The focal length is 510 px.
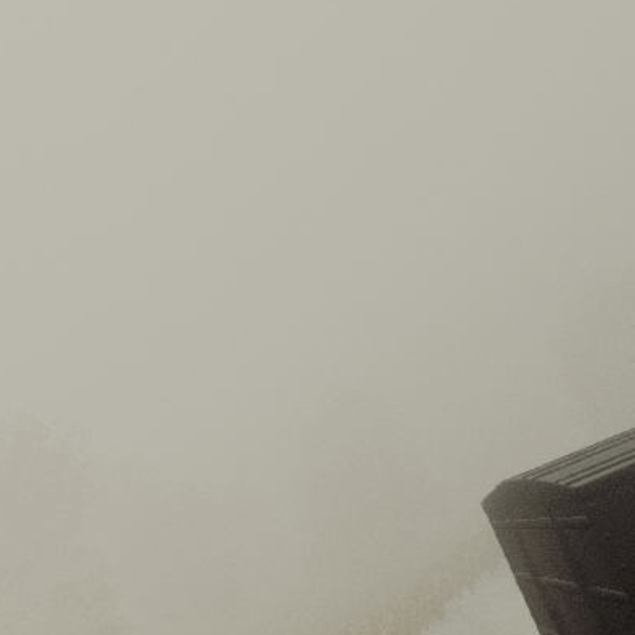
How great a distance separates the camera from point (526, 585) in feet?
27.6

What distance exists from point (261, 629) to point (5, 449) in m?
24.7

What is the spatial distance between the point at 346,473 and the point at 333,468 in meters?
1.70

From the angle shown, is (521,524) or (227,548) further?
(227,548)

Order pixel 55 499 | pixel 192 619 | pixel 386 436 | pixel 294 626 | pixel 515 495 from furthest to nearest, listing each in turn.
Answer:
pixel 386 436
pixel 192 619
pixel 294 626
pixel 55 499
pixel 515 495

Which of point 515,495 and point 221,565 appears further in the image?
point 221,565

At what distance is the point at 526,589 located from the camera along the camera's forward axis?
8.46 m

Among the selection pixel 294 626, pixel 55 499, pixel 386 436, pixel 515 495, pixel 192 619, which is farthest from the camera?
pixel 386 436

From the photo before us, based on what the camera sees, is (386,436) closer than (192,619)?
No

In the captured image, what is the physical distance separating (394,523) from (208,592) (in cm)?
1972

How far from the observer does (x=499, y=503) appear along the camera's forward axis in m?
8.31

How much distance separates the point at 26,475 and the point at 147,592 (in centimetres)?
2204

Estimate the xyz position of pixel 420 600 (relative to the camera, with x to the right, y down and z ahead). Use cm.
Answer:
(500, 1367, 2486)
